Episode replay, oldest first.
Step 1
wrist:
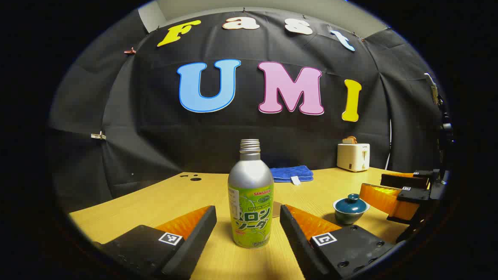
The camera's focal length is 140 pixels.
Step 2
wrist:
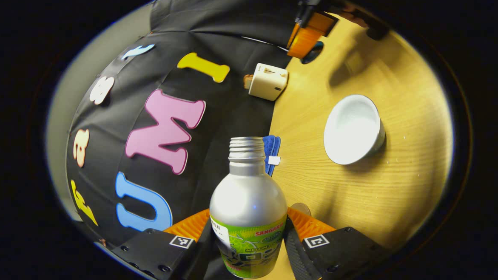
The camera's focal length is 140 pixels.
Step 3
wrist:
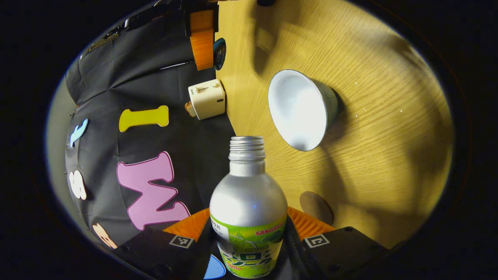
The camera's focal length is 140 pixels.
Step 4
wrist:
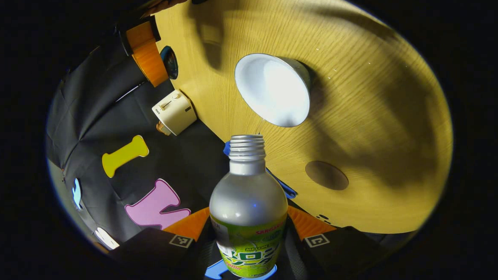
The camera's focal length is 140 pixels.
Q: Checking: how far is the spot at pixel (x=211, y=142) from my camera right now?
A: 25.5 inches
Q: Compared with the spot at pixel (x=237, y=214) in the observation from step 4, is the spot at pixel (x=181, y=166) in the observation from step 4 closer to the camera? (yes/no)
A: no
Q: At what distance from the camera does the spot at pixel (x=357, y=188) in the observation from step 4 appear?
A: 7.1 inches
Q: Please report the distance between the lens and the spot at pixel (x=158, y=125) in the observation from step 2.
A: 19.4 inches
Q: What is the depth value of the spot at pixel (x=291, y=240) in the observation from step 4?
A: 2.5 inches
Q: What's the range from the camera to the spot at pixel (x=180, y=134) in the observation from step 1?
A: 24.9 inches
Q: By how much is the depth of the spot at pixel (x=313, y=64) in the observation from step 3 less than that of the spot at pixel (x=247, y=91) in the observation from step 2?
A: 22.8 inches
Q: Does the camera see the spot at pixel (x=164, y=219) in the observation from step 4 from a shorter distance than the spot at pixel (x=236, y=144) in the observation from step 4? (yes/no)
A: no
